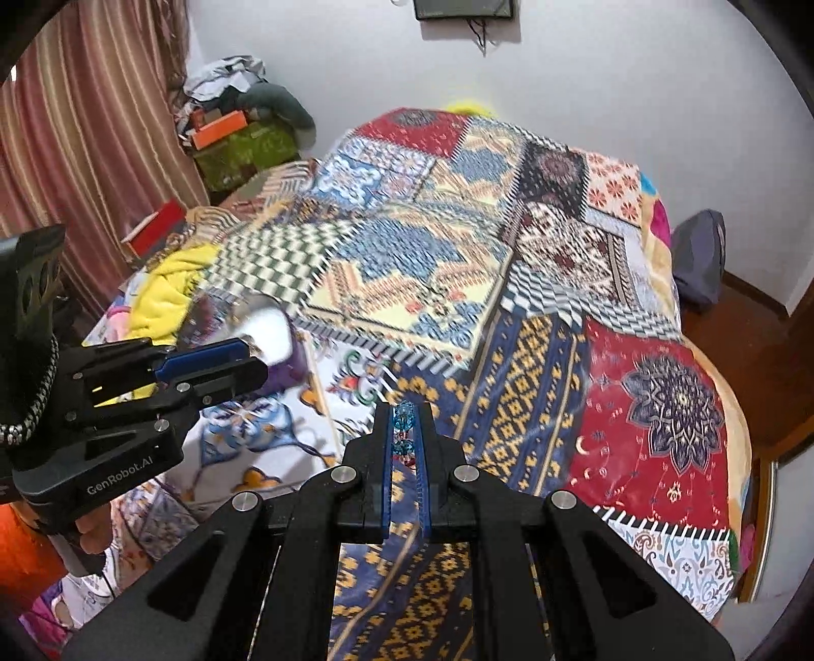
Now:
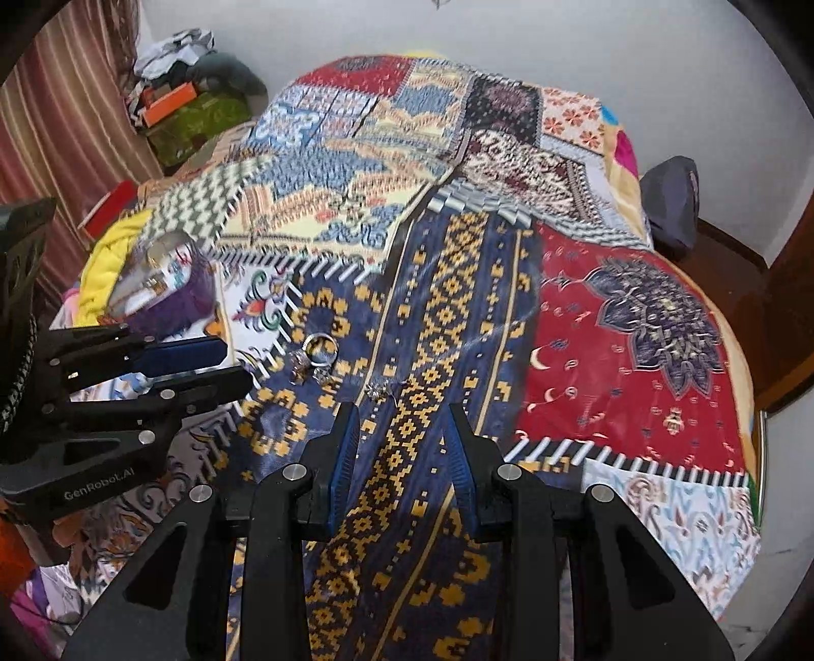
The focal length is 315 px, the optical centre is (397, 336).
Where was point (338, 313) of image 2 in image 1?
[429, 399]
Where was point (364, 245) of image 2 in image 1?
[453, 344]
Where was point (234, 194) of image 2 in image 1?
[319, 265]
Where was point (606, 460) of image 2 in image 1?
[622, 521]
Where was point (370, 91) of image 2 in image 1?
[428, 151]
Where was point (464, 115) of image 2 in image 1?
[517, 185]
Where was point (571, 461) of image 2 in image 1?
hidden
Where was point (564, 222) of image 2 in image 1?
[606, 310]
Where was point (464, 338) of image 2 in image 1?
[528, 426]
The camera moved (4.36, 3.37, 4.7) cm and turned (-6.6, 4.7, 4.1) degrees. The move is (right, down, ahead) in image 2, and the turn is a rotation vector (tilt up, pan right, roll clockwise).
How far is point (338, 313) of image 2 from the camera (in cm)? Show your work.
In image 1: (429, 399)
Lens distortion: small
Corrected for the turn = (429, 399) rotated by (6.6, -4.7, -4.1) degrees = (406, 360)
Shift in x = 406 − 338 = 68 px
Pixels from centre = 406 − 397 = 9 px
Depth = (focal length × move right − pixels from centre × move ahead) ÷ shift = (315 × 4.36 − 9 × 4.7) ÷ 68 = (1373.4 − 42.3) ÷ 68 = 1331.1 ÷ 68 = 19.6 cm
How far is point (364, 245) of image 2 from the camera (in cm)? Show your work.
In image 1: (453, 344)
Lens distortion: small
Corrected for the turn = (453, 344) rotated by (6.6, -4.7, -4.1) degrees = (426, 305)
Shift in x = 426 − 364 = 62 px
Pixels from centre = 426 − 397 = 29 px
Depth = (focal length × move right − pixels from centre × move ahead) ÷ shift = (315 × 4.36 − 29 × 4.7) ÷ 62 = (1373.4 − 136.3) ÷ 62 = 1237.1 ÷ 62 = 20.0 cm
